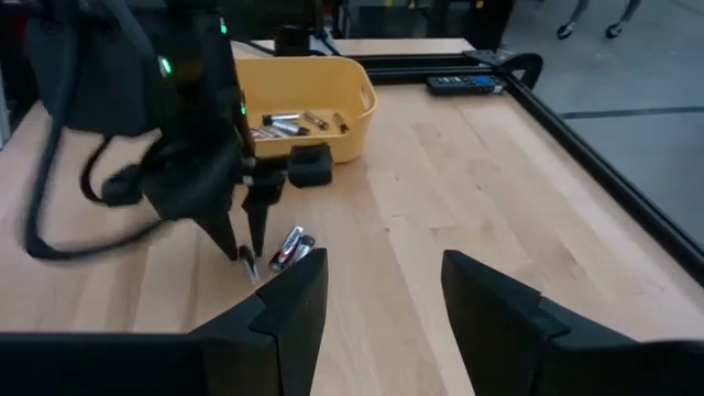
Distance from the end of the fingers to the yellow tray near (303,105), please. Give it in m.
Answer:
around 0.437 m
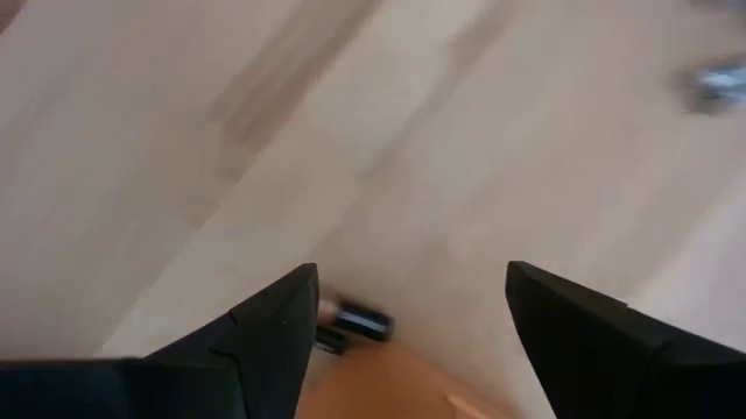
Distance from the end of the fingers to the dark battery near (357,319), please. Give it in m.
Answer:
around 0.087 m
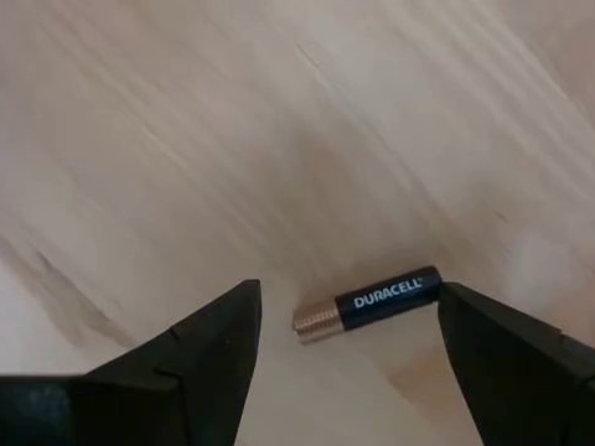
Distance from the end of the fingers to the lone dark battery near (370,304), please. Give it in m.
Answer:
around 0.006 m
